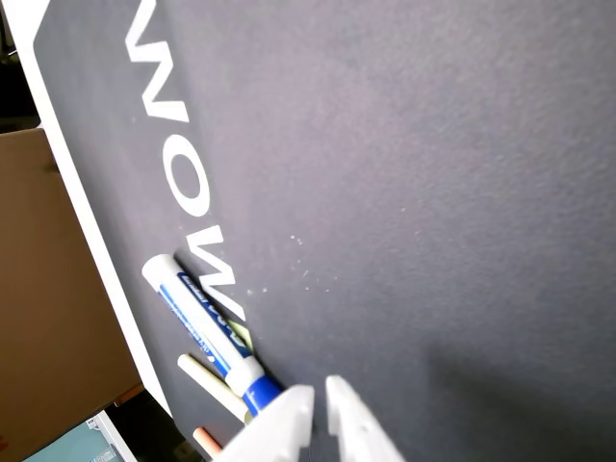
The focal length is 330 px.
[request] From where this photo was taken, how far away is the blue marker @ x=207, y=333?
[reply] It's 16.6 cm away.
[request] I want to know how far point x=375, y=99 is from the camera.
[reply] Roughly 7.7 cm.
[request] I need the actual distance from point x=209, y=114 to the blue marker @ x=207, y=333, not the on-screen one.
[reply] About 10.3 cm, straight-line.
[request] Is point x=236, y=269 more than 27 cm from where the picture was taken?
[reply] No.
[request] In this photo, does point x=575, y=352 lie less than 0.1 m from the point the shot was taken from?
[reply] Yes.
